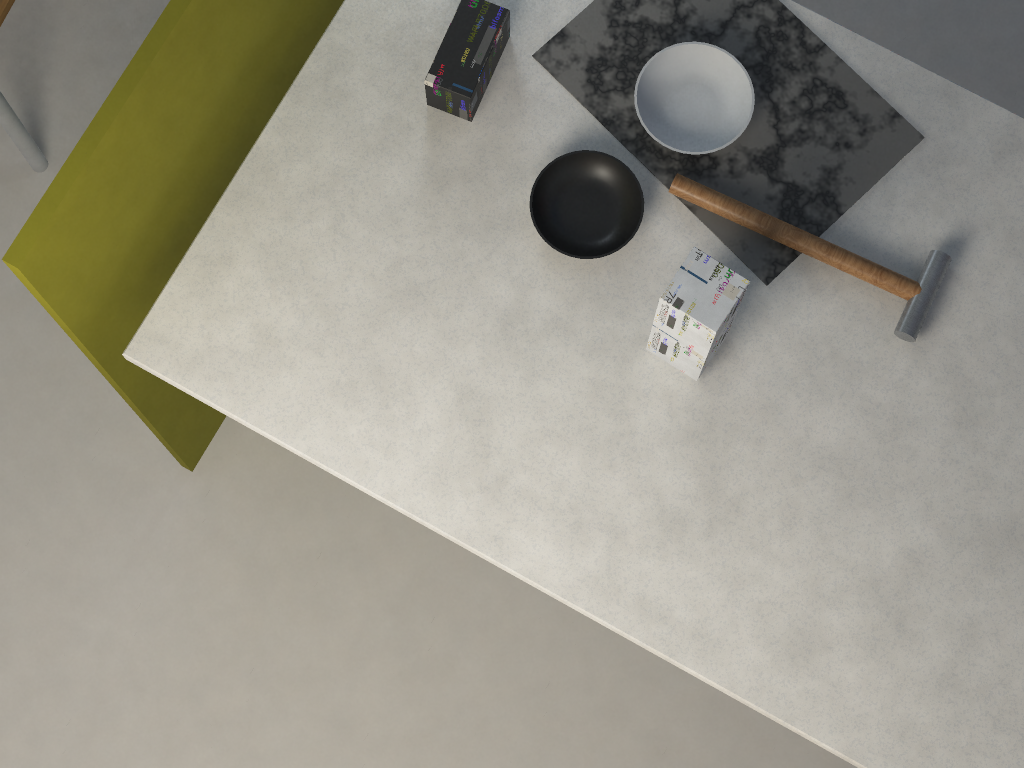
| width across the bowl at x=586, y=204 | 0.13 m. |
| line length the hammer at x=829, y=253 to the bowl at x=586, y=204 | 0.29 m. |
